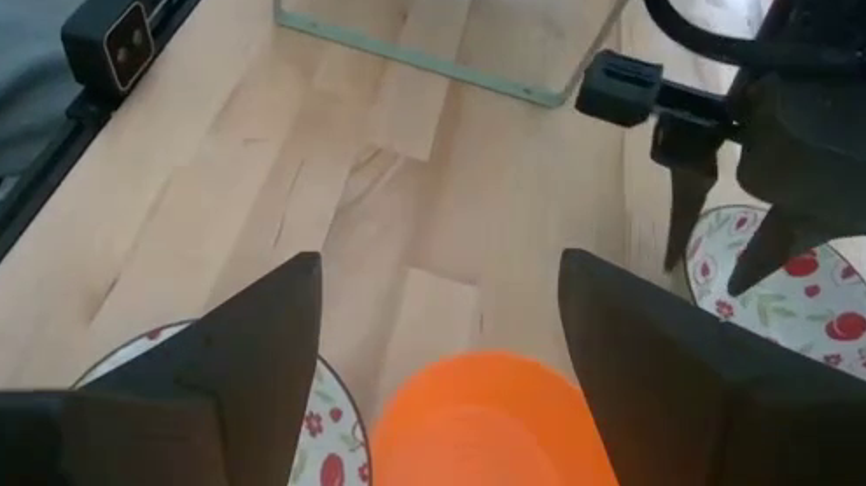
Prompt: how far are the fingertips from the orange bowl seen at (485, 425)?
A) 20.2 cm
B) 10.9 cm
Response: A) 20.2 cm

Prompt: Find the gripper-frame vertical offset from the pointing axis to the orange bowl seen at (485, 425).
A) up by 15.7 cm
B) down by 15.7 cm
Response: B) down by 15.7 cm

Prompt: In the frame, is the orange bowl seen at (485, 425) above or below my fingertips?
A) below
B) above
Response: A) below

